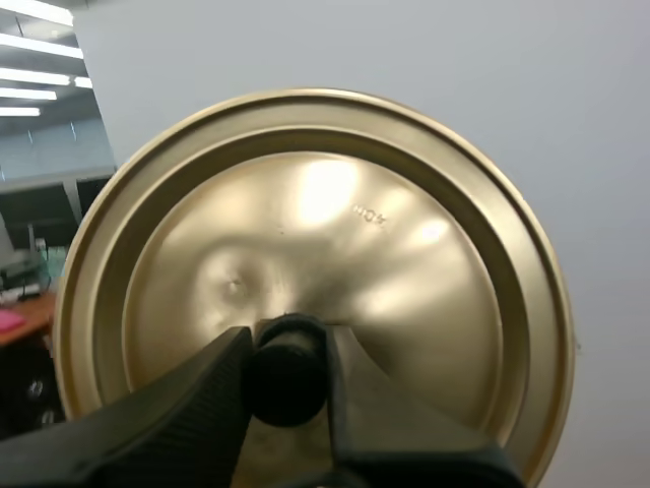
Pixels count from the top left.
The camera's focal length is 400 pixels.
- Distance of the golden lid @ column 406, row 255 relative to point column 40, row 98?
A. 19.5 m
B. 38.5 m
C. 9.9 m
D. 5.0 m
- D
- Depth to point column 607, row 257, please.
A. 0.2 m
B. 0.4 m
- B
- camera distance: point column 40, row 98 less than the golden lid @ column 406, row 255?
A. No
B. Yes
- A
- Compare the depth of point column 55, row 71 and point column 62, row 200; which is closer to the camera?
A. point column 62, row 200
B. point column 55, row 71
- A
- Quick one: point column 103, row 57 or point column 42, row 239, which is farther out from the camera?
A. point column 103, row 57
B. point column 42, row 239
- B
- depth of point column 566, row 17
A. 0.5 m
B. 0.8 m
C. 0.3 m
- C
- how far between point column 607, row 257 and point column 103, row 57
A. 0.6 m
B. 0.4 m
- A
